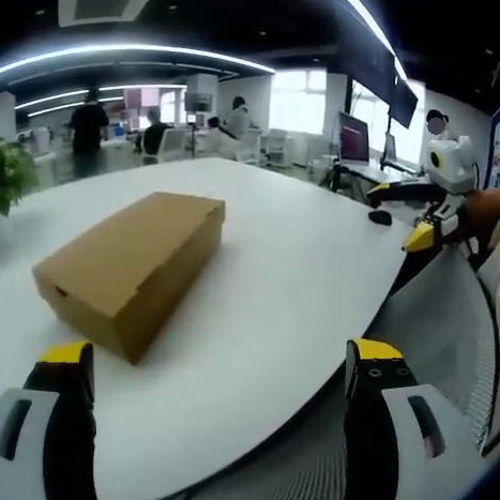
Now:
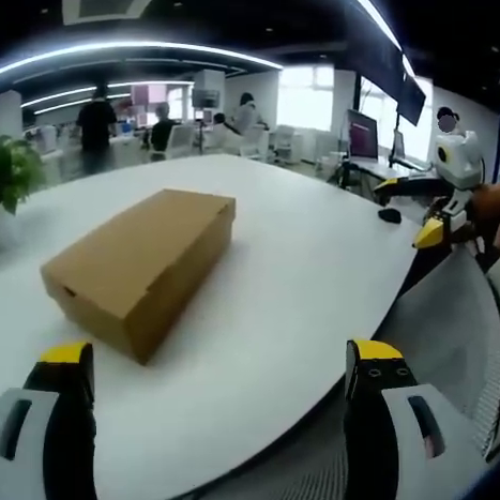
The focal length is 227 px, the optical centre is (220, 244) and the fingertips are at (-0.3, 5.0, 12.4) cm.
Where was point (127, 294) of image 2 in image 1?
[117, 293]
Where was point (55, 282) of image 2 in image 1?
[47, 282]
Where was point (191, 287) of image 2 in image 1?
[180, 288]
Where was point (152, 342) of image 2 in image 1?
[142, 341]
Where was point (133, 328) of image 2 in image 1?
[123, 327]
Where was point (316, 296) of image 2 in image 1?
[306, 297]
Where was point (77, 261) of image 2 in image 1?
[66, 264]
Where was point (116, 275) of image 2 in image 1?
[106, 276]
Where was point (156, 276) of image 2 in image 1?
[146, 277]
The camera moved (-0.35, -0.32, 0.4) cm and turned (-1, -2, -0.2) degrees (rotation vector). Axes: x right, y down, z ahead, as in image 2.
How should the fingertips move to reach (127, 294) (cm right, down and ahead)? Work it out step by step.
Same point in image 1: (117, 293)
Lens distortion: too large to triangulate
Depth by eye ≈ 19.4 cm
Right of the camera ≈ -8.6 cm
Down from the camera ≈ 4.6 cm
Offset = (right, down, depth) - fingertips = (-8.6, 4.6, 19.4) - (-0.3, 5.0, 12.4) = (-8.3, -0.4, 7.0) cm
Would the fingertips close on that exact spot? no
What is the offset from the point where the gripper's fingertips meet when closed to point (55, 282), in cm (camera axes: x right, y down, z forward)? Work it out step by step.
Same point in image 1: (47, 282)
Lens distortion: too large to triangulate
Depth by eye ≈ 20.4 cm
Right of the camera ≈ -18.7 cm
Down from the camera ≈ 4.2 cm
Offset = (right, down, depth) - fingertips = (-18.7, 4.2, 20.4) - (-0.3, 5.0, 12.4) = (-18.4, -0.8, 8.0) cm
Would the fingertips close on that exact spot? no
